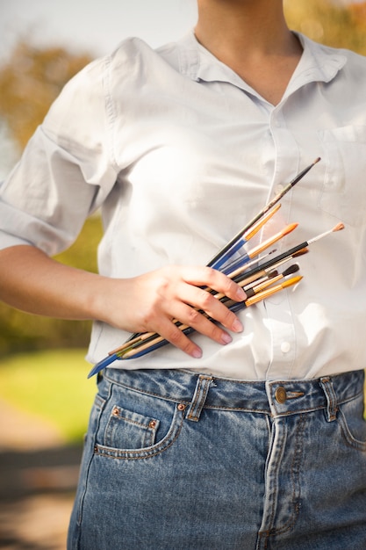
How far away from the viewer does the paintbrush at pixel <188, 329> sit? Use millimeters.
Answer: 1162 millimeters
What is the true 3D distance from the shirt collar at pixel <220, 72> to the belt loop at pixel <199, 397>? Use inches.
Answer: 15.1 inches
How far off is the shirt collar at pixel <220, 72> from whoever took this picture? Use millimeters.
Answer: 1208 millimeters
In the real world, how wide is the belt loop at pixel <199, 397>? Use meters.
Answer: 0.015 meters
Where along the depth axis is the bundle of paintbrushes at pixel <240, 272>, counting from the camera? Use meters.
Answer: 1.144 meters
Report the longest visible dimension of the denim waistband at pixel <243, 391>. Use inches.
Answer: 11.4 inches
